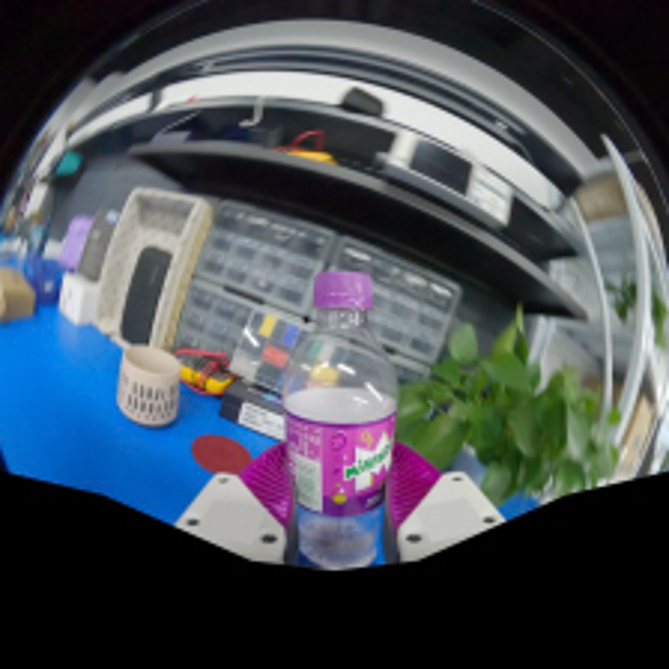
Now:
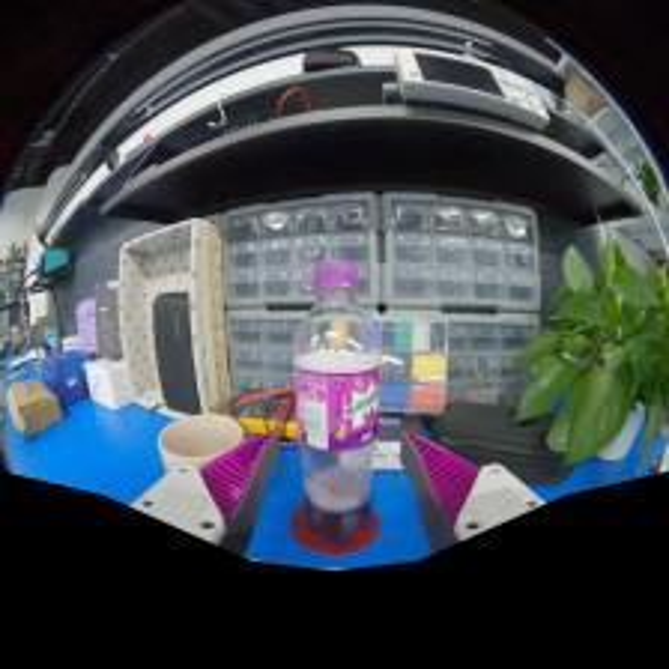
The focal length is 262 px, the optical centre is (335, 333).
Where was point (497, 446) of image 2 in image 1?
hidden
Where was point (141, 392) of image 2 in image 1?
[102, 317]
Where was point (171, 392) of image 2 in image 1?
[128, 326]
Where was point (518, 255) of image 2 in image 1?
[429, 317]
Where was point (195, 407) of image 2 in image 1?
[145, 344]
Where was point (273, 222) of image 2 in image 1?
[254, 224]
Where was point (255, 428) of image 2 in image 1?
[185, 374]
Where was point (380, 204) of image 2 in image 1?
[336, 242]
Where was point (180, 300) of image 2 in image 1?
[164, 258]
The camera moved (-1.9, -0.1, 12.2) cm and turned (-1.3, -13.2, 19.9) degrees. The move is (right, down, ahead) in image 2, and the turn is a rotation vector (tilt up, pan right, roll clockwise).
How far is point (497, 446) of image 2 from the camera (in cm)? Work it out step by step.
Same point in image 1: hidden, so can't triangulate
Estimated depth ≈ 22.7 cm
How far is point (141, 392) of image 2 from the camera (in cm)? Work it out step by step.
Same point in image 1: (102, 317)
Lens distortion: too large to triangulate
Estimated depth ≈ 45.8 cm
